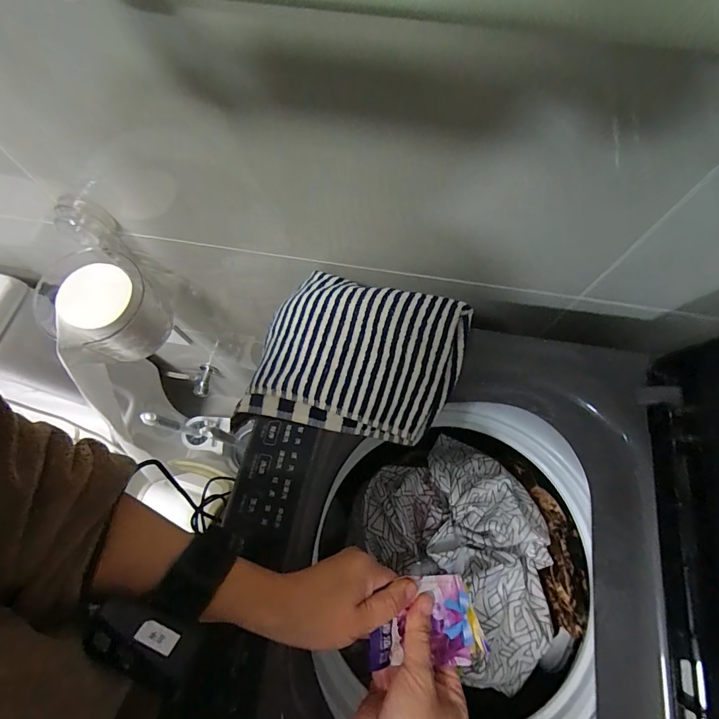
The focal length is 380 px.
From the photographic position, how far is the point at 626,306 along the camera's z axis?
1.391 feet

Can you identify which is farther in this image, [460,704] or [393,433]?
[393,433]

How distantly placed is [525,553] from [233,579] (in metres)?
0.379

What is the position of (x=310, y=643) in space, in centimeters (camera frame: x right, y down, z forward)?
(-3.5, 20.7, 27.5)

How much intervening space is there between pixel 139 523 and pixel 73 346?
282mm

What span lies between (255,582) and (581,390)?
0.348 meters

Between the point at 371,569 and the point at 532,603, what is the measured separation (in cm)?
31.1

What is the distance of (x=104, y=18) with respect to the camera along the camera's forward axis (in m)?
0.220

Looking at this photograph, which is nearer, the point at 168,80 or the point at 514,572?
the point at 168,80

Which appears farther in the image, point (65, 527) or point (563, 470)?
point (563, 470)

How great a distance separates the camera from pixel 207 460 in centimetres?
102.7

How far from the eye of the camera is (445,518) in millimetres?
500

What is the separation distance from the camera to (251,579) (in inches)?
10.84

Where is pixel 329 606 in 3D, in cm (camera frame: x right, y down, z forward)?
(-2.2, 17.8, 27.1)

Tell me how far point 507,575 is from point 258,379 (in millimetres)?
367

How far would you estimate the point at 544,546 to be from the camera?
0.496 metres

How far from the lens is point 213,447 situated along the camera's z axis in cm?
111.9

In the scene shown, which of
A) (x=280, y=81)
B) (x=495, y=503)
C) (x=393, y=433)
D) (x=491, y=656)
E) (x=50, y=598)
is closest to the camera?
(x=50, y=598)

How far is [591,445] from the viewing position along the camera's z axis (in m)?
0.394

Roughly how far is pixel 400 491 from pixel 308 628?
24.7cm

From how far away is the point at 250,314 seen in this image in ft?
3.535

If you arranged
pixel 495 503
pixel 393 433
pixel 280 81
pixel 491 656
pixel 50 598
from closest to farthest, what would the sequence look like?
1. pixel 50 598
2. pixel 280 81
3. pixel 393 433
4. pixel 491 656
5. pixel 495 503

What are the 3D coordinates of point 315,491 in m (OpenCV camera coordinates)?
(-0.043, 0.128, 0.366)
